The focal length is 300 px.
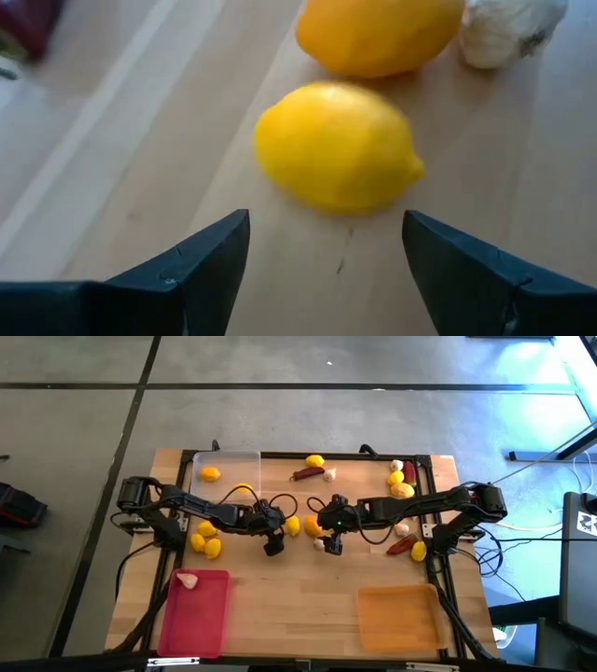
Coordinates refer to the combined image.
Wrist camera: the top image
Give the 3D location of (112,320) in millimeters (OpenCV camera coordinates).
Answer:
(-27, 21, 42)

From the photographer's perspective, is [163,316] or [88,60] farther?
[88,60]

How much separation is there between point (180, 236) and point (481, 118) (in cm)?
16.1

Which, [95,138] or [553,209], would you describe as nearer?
[553,209]

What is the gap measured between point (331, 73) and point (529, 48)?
9.4 cm

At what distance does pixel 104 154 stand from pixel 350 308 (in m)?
0.150

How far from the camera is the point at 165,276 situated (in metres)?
0.061

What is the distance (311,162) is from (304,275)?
0.053 meters

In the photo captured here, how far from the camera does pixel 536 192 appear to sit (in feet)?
0.456

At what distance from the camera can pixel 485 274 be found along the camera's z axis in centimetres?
6.4

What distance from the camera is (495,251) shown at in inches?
2.86

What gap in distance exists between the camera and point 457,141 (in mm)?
150

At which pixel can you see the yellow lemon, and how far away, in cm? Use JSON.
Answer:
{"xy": [336, 145], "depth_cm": 11.3}

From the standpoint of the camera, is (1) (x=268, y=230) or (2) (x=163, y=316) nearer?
(2) (x=163, y=316)

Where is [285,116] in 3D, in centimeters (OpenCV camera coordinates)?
(-0.6, -2.2, 12.2)

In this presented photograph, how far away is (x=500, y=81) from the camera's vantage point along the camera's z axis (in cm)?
15.9

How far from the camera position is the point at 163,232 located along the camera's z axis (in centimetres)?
14.7

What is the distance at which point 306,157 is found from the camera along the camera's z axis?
0.388ft
